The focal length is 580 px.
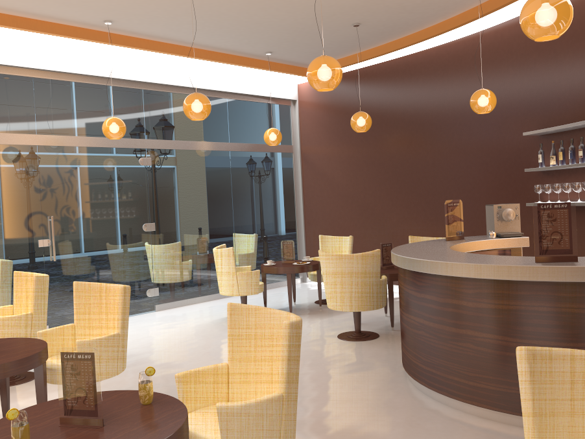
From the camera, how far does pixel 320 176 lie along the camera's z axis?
35.0 ft

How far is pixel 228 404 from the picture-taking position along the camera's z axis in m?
2.65

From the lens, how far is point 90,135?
8.07 m

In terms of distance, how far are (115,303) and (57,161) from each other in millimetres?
3826

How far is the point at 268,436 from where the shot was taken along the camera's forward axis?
8.97 ft

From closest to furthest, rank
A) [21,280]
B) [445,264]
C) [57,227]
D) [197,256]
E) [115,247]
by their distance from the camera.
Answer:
[445,264] → [21,280] → [57,227] → [115,247] → [197,256]

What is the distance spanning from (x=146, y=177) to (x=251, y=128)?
235 centimetres

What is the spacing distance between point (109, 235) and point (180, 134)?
2011mm

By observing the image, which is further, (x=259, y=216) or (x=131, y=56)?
(x=259, y=216)

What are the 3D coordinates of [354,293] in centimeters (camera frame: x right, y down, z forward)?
(67, 80, 626)

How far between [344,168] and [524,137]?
3492mm

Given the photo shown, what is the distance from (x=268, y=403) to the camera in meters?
2.71

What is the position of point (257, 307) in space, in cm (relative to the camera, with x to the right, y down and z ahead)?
(-20, 51, 331)

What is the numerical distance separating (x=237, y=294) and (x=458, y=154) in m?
3.80

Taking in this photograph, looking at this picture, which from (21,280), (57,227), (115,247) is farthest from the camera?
(115,247)

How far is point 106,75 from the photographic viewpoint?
817 cm

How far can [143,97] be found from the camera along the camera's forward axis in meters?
8.68

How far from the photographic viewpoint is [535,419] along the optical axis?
2.09 m

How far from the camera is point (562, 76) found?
678 cm

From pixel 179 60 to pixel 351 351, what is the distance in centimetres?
541

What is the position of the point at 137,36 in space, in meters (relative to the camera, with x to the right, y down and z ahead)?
(-2.17, -2.56, 7.99)

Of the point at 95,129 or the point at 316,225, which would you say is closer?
the point at 95,129
